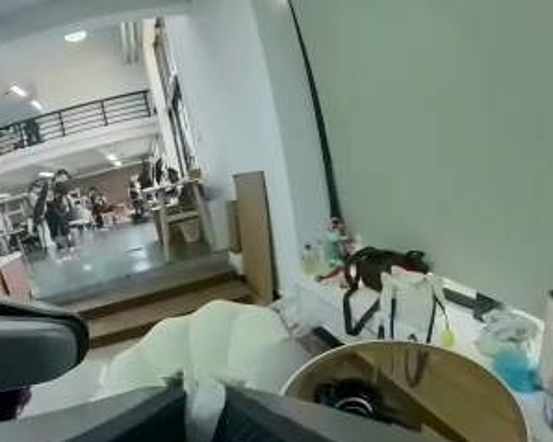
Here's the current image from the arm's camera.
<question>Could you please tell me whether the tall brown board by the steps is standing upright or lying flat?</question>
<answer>The tall brown board is standing upright.</answer>
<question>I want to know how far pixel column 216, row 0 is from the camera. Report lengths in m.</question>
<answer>~1.72 metres.</answer>
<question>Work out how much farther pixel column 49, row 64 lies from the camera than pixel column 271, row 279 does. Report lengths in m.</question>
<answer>~1.75 metres.</answer>
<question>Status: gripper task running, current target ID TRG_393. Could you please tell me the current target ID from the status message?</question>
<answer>TRG_393</answer>
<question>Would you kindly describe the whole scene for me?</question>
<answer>The view looks across a cluttered white surface with bags, bottles and a round mirror-like object towards a large, bright room. A few steps with a brown board beside them lead to an area where several people are gathered among tables and chairs. Above them is an upper level with a dark railing.</answer>
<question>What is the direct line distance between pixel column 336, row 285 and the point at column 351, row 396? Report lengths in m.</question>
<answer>~1.00 metres.</answer>
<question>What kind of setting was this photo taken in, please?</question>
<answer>A large indoor workspace or studio</answer>
